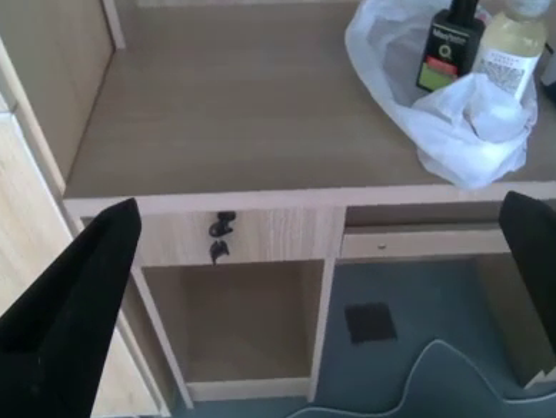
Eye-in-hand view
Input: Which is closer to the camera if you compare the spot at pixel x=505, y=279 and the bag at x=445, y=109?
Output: I'd say the bag at x=445, y=109.
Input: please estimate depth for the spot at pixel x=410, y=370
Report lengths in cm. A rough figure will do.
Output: Maybe 99 cm.
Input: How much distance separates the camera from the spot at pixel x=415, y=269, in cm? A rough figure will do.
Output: 115 cm from the camera.
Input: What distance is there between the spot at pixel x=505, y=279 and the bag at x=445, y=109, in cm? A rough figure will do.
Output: 69 cm or so.
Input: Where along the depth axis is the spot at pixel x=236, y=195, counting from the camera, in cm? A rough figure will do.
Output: Around 49 cm.
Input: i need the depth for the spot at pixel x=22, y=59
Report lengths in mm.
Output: 409 mm, roughly.
